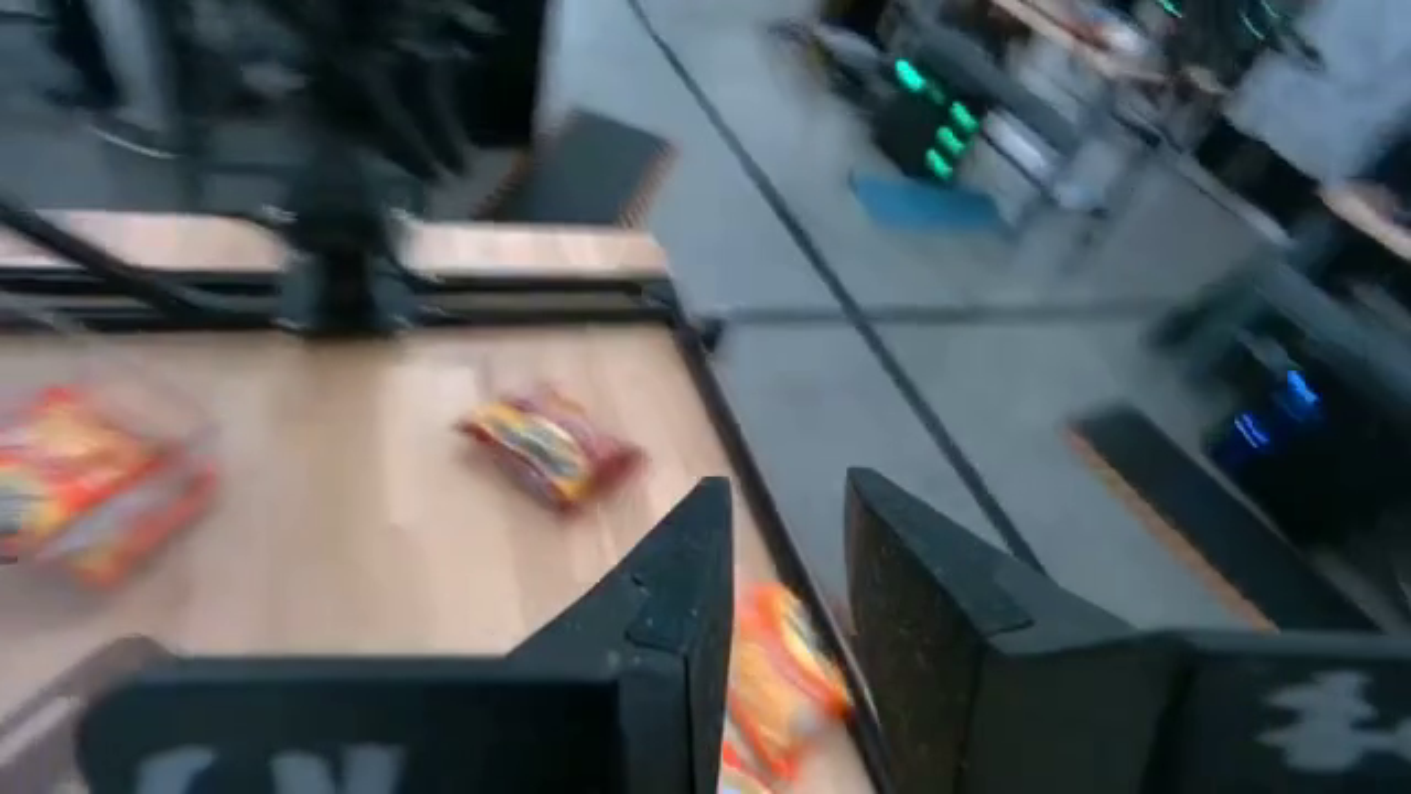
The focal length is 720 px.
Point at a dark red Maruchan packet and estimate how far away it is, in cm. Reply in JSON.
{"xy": [561, 455], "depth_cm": 66.1}
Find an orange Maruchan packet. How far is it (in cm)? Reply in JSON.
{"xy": [785, 698], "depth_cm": 56.0}
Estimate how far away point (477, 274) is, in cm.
85.8
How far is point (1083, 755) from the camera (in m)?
0.047
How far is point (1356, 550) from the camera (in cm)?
234.3
